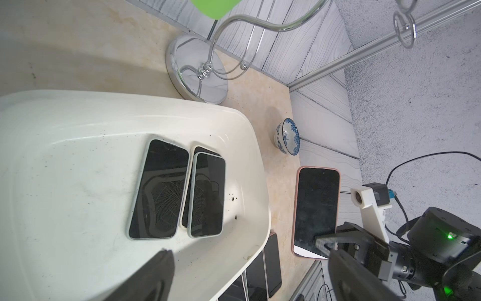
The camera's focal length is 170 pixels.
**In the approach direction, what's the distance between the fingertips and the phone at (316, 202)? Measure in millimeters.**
136 mm ahead.

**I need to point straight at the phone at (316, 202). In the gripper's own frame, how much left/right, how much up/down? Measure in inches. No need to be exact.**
Shift 4 in right and 3 in down.

